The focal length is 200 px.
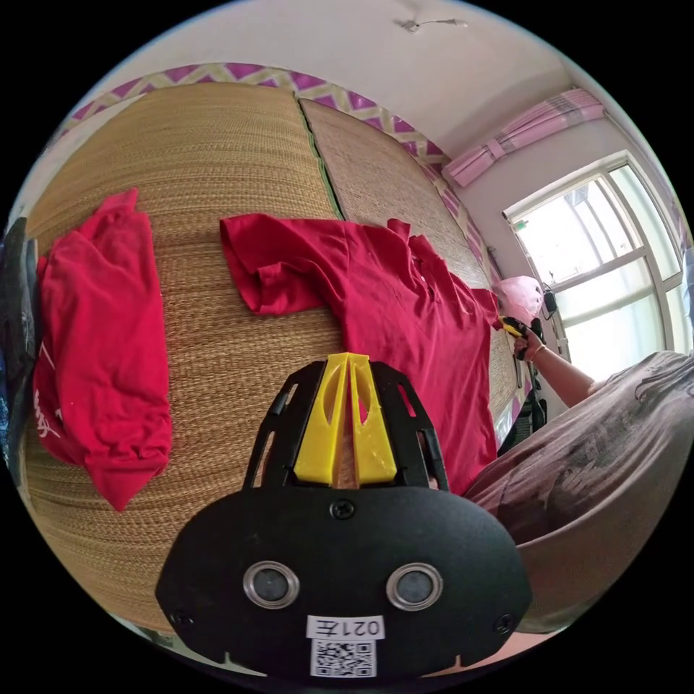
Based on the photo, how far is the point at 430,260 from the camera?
58.4 cm

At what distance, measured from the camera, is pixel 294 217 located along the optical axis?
35.9 centimetres

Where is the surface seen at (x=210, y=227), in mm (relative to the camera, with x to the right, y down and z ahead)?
(-237, -215, 261)

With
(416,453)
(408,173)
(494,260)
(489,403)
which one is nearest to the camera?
(416,453)

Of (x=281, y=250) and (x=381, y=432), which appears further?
(x=281, y=250)

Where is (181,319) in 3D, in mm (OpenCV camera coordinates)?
(-227, -46, 219)

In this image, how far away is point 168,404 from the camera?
186mm

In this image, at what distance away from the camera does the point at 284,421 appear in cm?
7.9

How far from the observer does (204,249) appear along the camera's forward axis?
251 mm

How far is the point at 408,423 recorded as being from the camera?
79mm

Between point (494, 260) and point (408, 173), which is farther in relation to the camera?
point (494, 260)

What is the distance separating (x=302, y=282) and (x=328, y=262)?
0.204ft

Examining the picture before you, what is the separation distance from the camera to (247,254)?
0.278m

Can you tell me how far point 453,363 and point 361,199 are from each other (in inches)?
22.65

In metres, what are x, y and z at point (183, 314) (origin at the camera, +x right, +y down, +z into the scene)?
(-0.226, -0.052, 0.220)

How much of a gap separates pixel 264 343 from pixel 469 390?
588 mm

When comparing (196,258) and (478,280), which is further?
(478,280)

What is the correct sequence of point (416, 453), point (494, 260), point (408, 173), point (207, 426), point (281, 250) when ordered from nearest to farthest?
point (416, 453), point (207, 426), point (281, 250), point (408, 173), point (494, 260)

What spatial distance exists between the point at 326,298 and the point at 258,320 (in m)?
0.119

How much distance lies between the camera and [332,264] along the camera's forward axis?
0.343 metres

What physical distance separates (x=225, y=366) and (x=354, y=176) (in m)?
0.750

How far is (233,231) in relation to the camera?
267 millimetres

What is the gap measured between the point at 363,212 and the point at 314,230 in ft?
0.870
